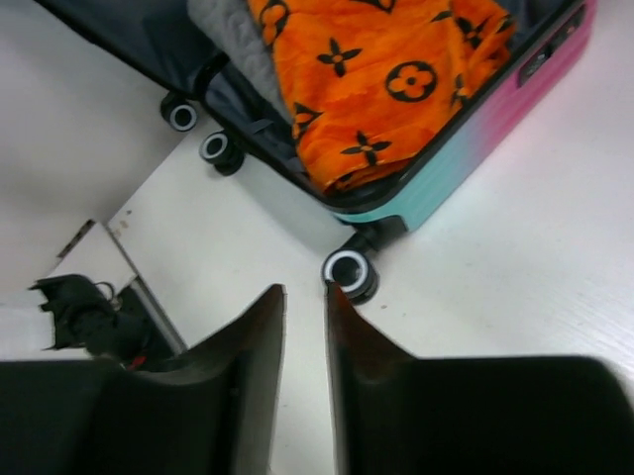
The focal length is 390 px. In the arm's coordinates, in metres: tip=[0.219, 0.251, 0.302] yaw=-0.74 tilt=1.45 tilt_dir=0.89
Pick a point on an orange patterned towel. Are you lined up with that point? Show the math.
Orange patterned towel: at (374, 73)
Spot straight below the gripper: (437, 406)
Gap right in the picture ≈ 0.006 m, after correcting for the viewing angle (in raw pixels, the point is left of the landing spot)
Gap up in the picture ≈ 0.337 m
Picture right, in the arm's axes = (cos(yaw), sin(yaw)) = (cos(-0.74), sin(-0.74)) = (0.738, -0.674)
Picture up, in the arm's axes = (-sin(yaw), cos(yaw)) = (0.674, 0.738)
Move = gap right × picture right + gap up × picture up = 0.006 × (0.738, -0.674) + 0.337 × (0.674, 0.738) = (0.232, 0.245) m
Goal = tip + move = (0.219, 0.251) + (0.232, 0.245) = (0.451, 0.496) m
Length of the move = √(0.232² + 0.245²) = 0.337 m
Lined up (within 0.02 m)? 0.337 ≥ 0.02, so no
